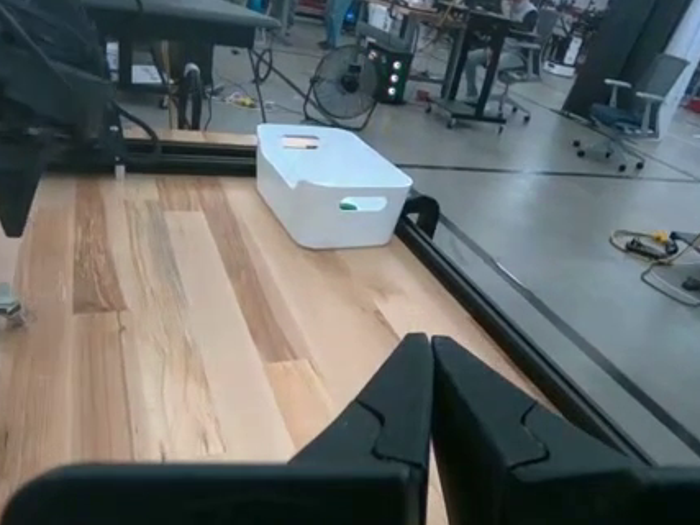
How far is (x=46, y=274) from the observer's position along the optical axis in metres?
0.473

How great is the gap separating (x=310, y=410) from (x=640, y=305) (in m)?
2.604

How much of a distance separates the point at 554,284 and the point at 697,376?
2.381 ft

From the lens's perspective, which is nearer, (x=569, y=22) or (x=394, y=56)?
(x=394, y=56)

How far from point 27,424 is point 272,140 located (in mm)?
449

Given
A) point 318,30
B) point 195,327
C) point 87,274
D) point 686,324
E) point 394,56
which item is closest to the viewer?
point 195,327

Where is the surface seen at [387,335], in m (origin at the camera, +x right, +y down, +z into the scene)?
(0.035, 0.067, 0.489)

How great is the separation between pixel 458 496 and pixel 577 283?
278.8cm

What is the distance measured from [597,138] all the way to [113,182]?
5572 millimetres

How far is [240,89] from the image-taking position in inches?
154.15

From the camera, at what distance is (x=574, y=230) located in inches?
127.21

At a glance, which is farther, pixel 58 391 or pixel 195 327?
pixel 195 327

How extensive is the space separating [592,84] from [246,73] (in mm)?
3333

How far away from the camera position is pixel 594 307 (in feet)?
8.010

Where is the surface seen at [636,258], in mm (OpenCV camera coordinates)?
(1690, -24, 3043)

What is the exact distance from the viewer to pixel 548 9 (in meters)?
4.825

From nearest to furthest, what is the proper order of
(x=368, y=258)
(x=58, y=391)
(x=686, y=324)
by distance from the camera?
(x=58, y=391) < (x=368, y=258) < (x=686, y=324)

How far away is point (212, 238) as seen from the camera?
0.581m

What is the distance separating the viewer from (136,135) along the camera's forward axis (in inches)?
29.17

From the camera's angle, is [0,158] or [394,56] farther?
[394,56]

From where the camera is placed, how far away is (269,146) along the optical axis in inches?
26.73

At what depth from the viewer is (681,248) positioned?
319.4 centimetres

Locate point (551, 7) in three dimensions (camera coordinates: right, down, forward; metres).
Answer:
(1.914, -2.419, 4.943)
